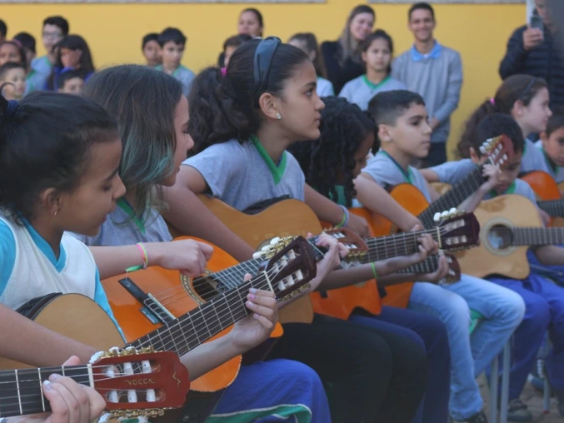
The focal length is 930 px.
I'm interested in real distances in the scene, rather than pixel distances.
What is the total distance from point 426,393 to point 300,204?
3.79 feet

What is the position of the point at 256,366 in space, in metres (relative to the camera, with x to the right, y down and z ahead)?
(-0.08, 0.50, 3.02)

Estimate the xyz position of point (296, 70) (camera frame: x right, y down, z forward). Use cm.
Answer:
(6, -57, 380)

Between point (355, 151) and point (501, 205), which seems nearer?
point (355, 151)

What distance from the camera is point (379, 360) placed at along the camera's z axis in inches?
139

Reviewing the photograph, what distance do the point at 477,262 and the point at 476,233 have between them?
3.54 feet

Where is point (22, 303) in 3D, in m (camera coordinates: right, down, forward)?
(-0.61, 0.22, 2.17)

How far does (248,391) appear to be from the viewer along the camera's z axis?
2916mm

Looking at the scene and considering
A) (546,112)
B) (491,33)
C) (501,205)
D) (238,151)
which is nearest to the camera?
(238,151)

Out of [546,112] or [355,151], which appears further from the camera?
[546,112]

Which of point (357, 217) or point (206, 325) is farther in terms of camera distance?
point (357, 217)

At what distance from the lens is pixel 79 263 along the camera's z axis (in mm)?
2436

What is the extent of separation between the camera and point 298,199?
3.84 meters

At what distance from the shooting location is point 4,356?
199 centimetres

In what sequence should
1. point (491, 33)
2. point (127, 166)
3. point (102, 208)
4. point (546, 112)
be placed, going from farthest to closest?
point (491, 33), point (546, 112), point (127, 166), point (102, 208)

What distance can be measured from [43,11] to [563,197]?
6.10m

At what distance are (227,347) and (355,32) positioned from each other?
228 inches

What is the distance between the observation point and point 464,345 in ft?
14.8

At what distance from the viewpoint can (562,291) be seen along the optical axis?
17.6 ft

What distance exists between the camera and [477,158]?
554 cm

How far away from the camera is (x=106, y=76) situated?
3093 mm

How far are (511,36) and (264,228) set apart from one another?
17.2ft

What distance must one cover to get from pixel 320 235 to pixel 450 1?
6262mm
